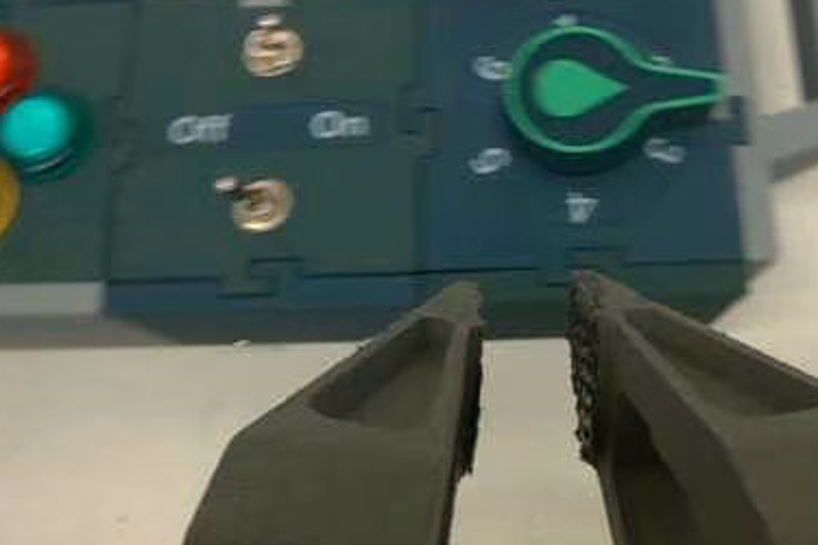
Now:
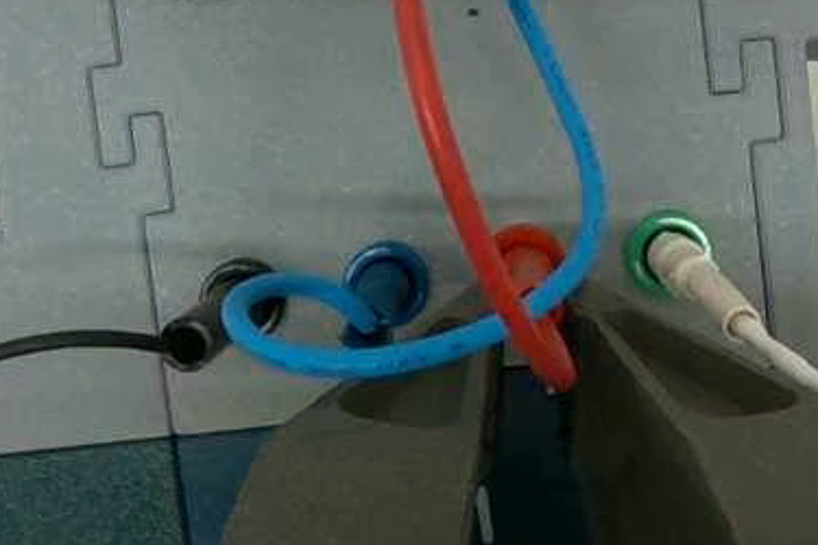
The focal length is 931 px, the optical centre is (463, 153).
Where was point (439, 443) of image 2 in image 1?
on the gripper
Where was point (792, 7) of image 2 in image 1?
out of view
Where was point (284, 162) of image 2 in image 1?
out of view
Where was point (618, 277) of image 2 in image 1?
out of view
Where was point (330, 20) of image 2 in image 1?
out of view
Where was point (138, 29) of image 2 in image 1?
out of view
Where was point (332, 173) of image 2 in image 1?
out of view
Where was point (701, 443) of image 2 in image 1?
on the gripper
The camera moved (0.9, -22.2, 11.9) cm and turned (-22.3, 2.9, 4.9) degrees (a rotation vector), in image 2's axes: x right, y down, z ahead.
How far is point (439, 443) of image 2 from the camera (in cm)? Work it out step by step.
Match in image 1: it moves with the camera, so can't triangulate
Estimated depth ~ 8.2 cm
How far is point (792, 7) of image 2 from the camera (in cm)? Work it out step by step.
Match in image 1: out of view, so can't triangulate
Estimated depth ~ 15.0 cm
